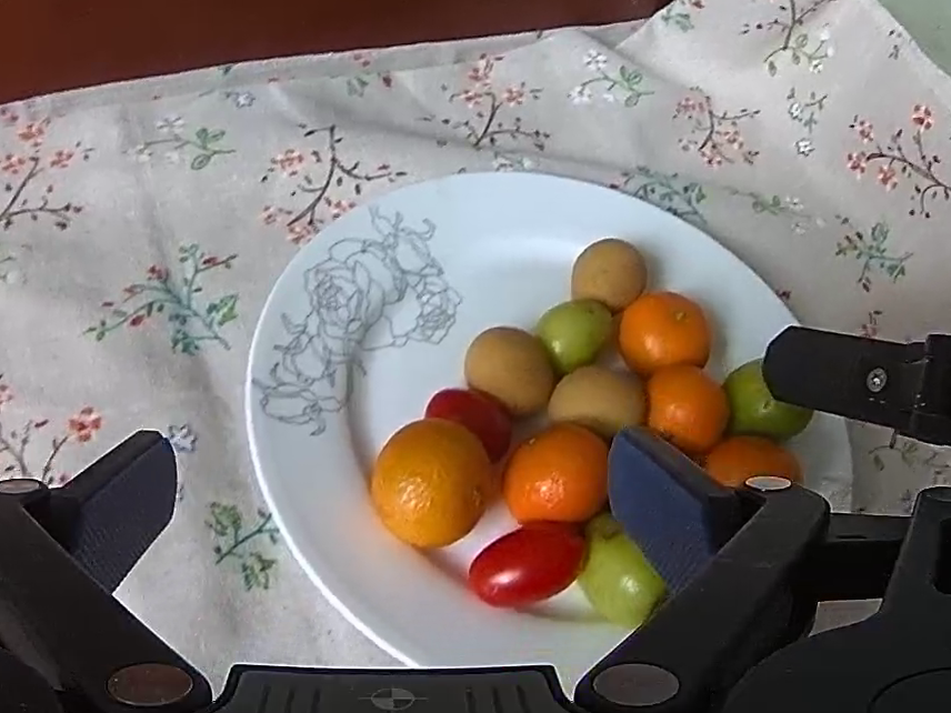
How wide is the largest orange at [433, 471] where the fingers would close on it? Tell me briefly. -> 0.032 meters wide.
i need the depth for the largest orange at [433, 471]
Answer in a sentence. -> I'd estimate 0.212 meters.
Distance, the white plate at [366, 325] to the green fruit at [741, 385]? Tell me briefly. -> 0.127 meters
